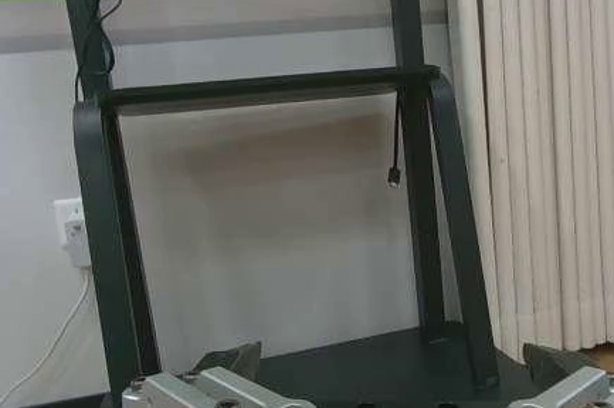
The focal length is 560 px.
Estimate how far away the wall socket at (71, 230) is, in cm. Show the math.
True size ≈ 12.1 cm
Opposite edges: (67, 200), (77, 267)
Apparent size = √((77 − 67)² + (267 − 200)²) = 68 px
Distance = focal length × true size / apparent size = 560 × 12.1 / 68 = 99.6 cm
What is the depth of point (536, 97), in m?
1.013
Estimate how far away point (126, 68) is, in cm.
97.4
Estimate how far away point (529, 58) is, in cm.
99.9
